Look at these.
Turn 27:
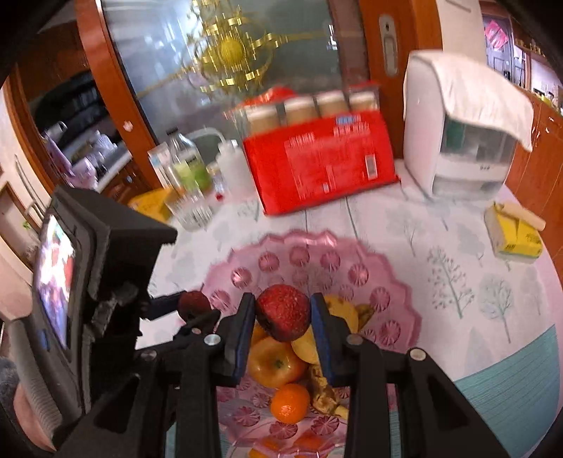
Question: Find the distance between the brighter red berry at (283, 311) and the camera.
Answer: The depth is 10.8 cm.

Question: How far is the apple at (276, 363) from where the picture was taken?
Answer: Close to 20.0 cm.

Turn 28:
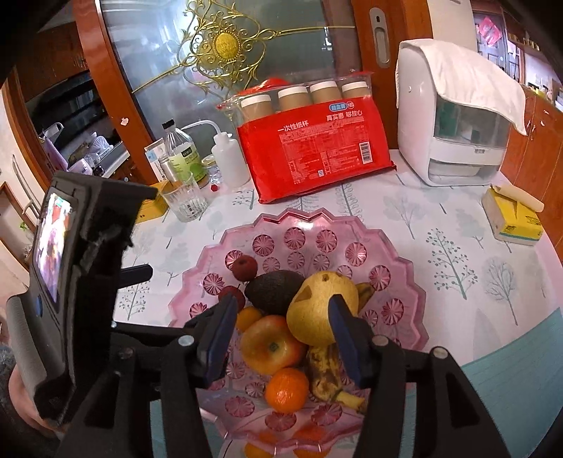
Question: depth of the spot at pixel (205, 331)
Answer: Its depth is about 8.7 cm.

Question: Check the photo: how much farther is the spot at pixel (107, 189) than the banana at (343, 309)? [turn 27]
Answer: Depth difference is 85.6 cm.

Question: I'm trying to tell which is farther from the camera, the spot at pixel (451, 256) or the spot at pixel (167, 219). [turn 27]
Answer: The spot at pixel (167, 219) is farther.

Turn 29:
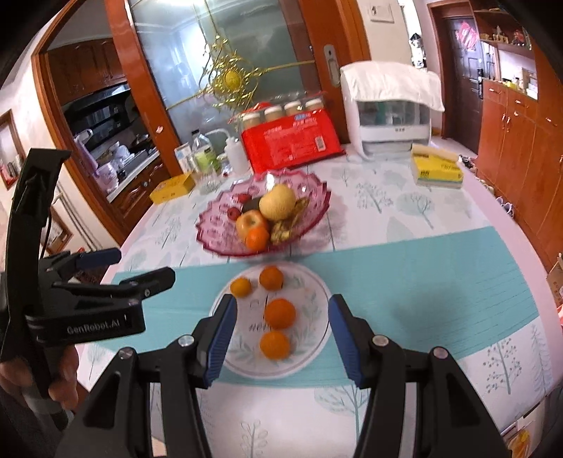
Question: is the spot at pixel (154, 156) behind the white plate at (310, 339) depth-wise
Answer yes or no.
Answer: yes

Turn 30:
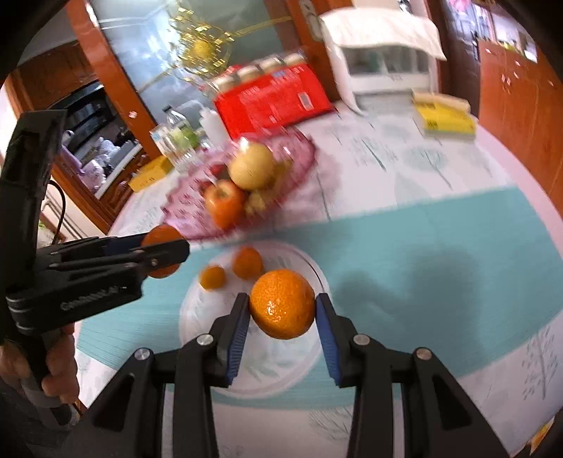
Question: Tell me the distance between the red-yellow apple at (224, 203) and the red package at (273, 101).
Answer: About 35.8 cm.

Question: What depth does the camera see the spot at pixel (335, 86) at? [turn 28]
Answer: It's about 31.7 cm away.

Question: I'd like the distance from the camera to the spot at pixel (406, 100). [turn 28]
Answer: 30.2 cm, roughly.

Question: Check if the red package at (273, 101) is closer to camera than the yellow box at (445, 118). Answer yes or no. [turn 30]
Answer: no

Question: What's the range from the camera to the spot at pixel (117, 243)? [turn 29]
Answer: It's 122.4 cm away.

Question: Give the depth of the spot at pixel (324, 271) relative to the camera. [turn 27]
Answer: It's about 28.7 cm away.

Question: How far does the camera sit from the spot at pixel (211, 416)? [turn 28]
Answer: 13.9 cm.

